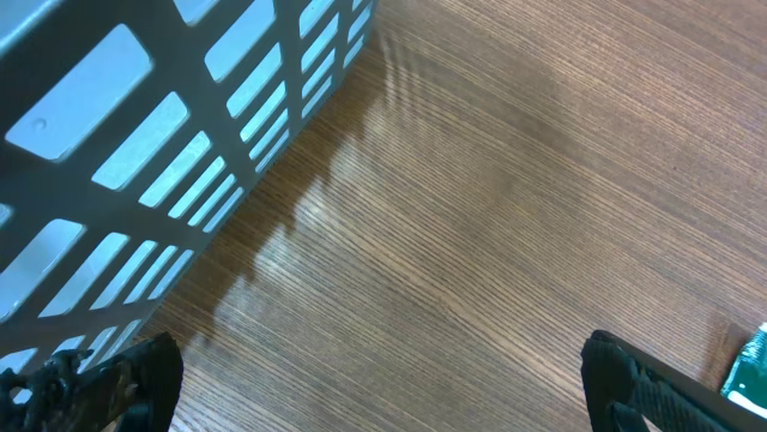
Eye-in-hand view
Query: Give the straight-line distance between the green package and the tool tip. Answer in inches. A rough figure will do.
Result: 11
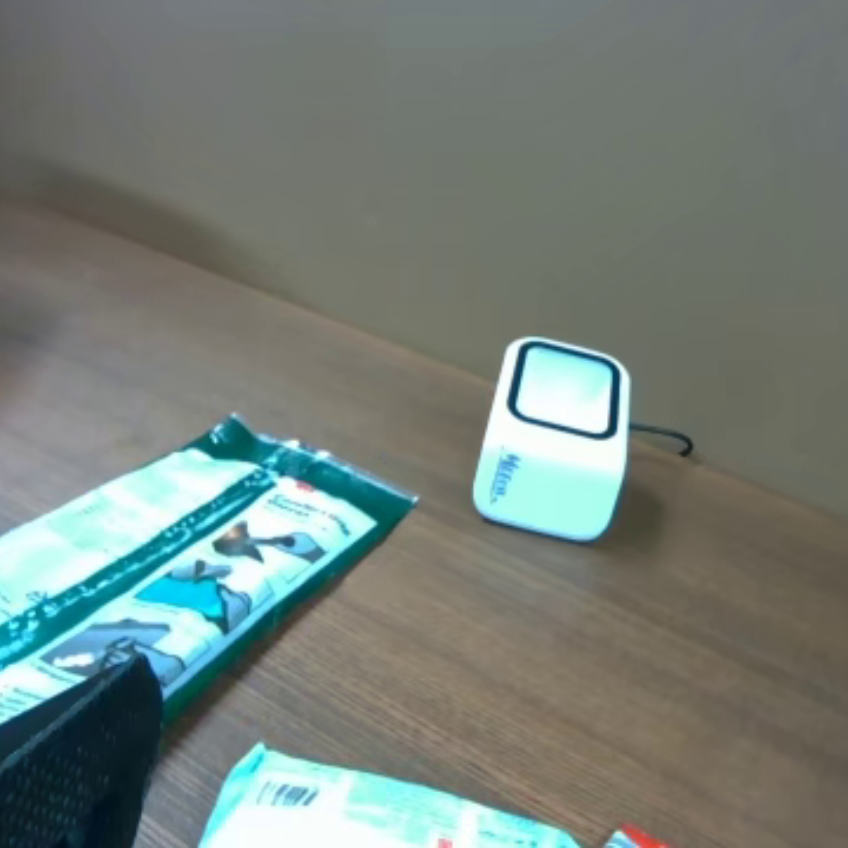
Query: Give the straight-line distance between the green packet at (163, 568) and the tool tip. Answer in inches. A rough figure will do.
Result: 12
